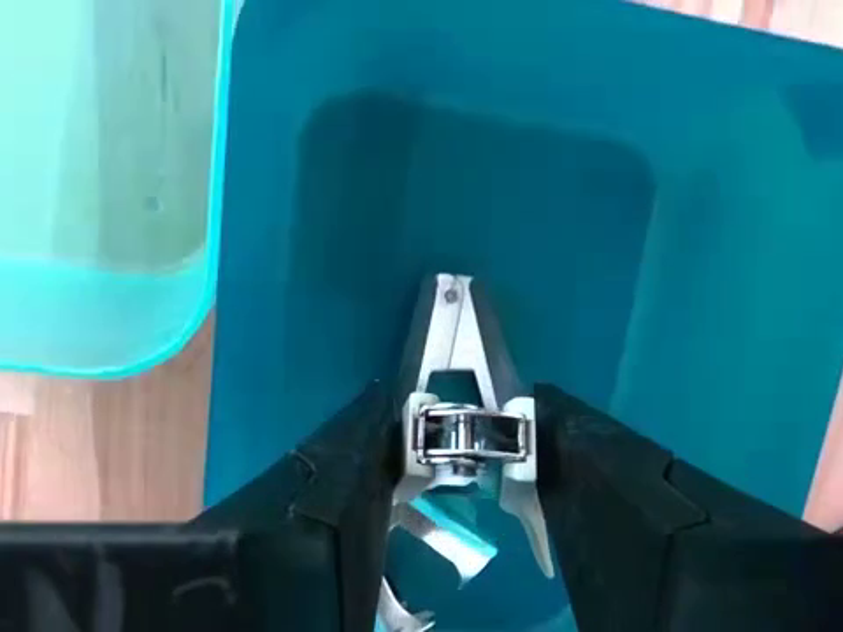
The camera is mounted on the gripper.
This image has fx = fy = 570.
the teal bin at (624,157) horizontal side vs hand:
right
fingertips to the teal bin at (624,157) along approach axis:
82 millimetres
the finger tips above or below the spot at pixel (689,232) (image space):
below
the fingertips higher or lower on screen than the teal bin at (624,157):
lower
